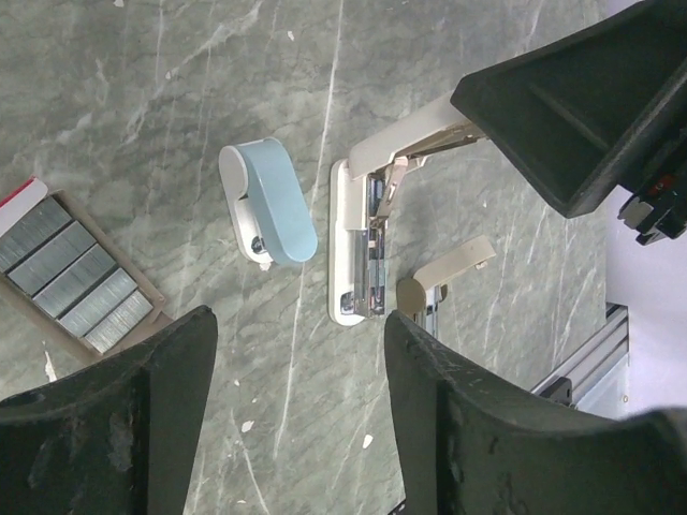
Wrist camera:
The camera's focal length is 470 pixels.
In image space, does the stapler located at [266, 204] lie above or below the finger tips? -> above
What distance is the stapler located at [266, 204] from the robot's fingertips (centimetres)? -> 8.7 cm
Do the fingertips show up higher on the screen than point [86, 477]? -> yes
